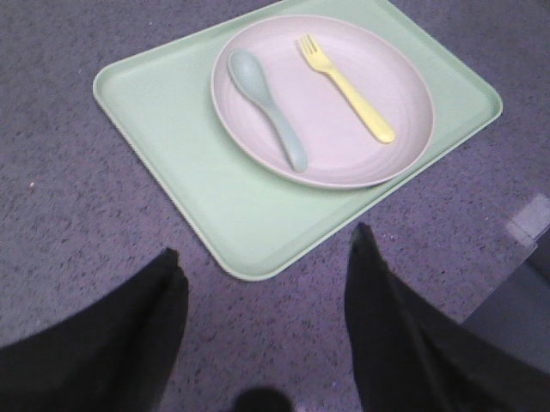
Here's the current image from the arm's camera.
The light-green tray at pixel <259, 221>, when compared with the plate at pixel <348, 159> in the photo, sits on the left.
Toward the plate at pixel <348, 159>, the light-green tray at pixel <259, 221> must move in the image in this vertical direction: up.
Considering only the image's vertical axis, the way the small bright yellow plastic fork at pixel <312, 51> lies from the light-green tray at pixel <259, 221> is up.
